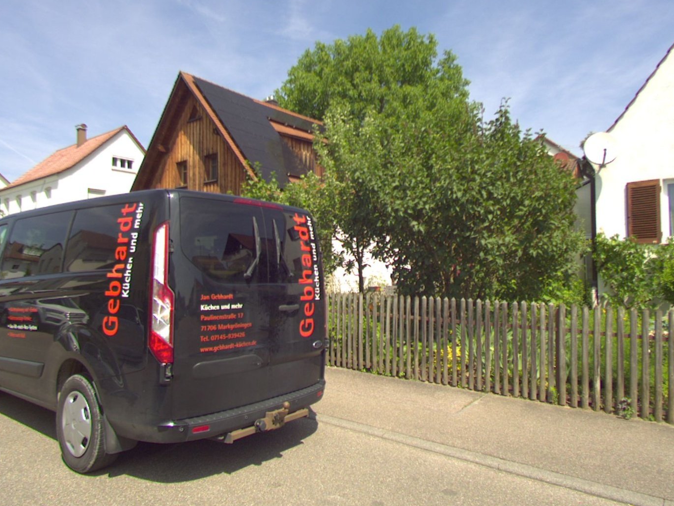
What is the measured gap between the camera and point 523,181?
6110mm

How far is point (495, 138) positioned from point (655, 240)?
685 cm

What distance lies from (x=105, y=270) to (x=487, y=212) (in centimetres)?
441

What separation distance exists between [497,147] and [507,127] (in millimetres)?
324

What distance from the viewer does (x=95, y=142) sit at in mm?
35330

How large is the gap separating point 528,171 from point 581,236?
1080mm

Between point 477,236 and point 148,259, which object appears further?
point 477,236

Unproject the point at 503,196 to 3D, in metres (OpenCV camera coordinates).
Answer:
(2.06, -0.68, 6.12)

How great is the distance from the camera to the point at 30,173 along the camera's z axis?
38.5 metres

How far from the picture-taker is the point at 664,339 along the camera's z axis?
14.6 feet

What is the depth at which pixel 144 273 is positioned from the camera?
10.3ft

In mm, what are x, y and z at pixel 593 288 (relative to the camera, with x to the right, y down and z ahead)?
(6279, 850, 12185)

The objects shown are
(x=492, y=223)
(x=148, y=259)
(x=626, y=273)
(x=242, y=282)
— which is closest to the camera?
(x=148, y=259)

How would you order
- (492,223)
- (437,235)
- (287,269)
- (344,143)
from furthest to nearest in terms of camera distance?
(344,143)
(437,235)
(492,223)
(287,269)

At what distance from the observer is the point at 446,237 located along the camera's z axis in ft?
20.4

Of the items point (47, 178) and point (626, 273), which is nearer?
point (626, 273)

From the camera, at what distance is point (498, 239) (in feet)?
20.2

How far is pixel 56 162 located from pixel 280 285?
40016 millimetres

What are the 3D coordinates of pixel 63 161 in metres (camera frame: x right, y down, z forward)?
(-20.14, -6.51, 35.42)

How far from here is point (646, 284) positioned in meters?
11.2

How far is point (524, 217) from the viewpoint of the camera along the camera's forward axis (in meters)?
6.18

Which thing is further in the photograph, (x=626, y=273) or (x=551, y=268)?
(x=626, y=273)

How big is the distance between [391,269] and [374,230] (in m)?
0.70
